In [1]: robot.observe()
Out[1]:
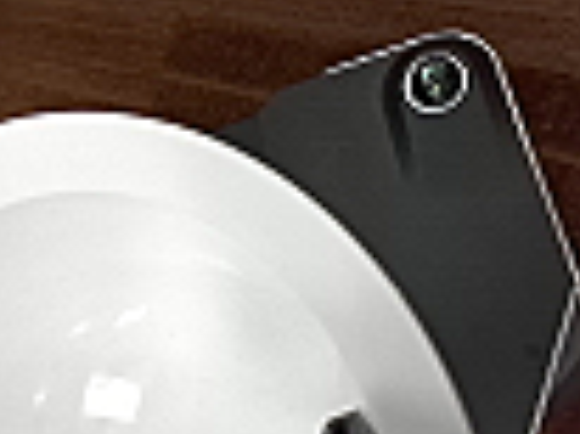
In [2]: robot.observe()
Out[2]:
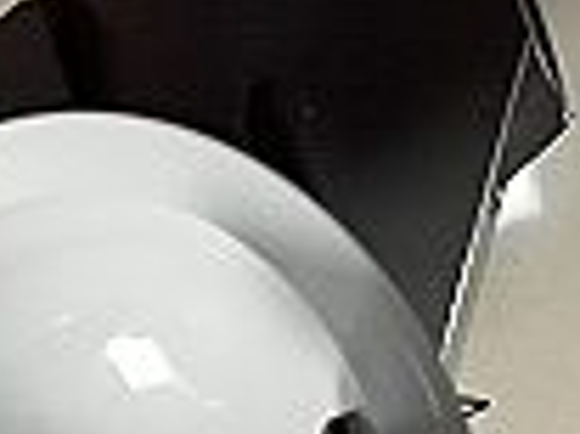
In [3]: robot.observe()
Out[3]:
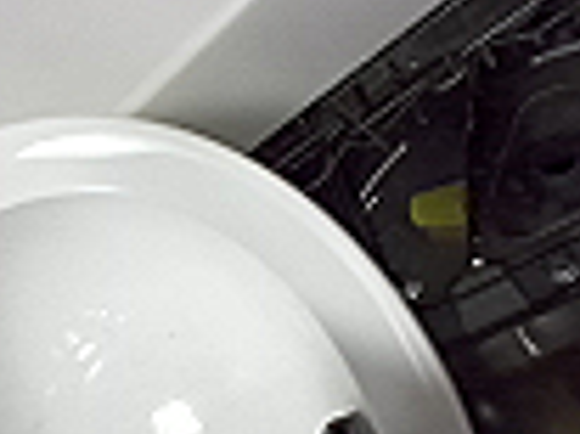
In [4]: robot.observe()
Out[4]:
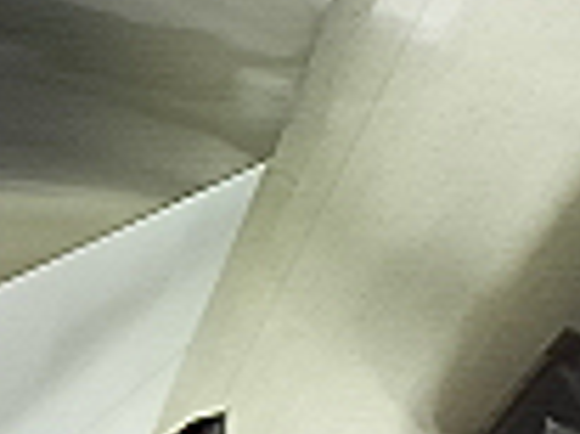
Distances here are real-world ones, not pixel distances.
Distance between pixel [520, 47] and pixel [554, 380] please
17.2 inches.
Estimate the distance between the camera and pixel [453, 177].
31.0 inches.
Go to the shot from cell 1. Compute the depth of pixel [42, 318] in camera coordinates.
6.1 inches.
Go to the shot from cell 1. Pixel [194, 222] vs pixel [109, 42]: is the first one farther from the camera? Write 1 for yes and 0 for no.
0
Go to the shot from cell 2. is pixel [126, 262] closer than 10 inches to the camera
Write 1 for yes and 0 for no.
1
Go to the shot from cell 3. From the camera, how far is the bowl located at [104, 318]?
6.6 inches.
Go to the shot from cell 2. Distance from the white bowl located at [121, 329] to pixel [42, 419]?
1.6 inches.
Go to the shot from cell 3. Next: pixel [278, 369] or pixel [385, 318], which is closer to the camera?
Pixel [385, 318].
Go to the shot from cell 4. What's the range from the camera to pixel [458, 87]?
29.2 inches.
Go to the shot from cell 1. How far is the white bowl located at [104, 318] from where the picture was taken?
6.1 inches.
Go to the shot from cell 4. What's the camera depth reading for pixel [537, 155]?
28.3 inches.
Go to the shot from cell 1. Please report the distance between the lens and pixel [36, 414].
6.0 inches.
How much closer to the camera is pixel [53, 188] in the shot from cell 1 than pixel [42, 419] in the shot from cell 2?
0.9 inches.
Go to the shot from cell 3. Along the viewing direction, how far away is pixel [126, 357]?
6.6 inches.
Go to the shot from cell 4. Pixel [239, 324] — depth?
44.3 inches.
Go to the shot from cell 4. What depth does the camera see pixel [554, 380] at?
22.3 inches.
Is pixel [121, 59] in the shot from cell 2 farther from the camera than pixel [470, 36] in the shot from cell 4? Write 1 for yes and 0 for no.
0
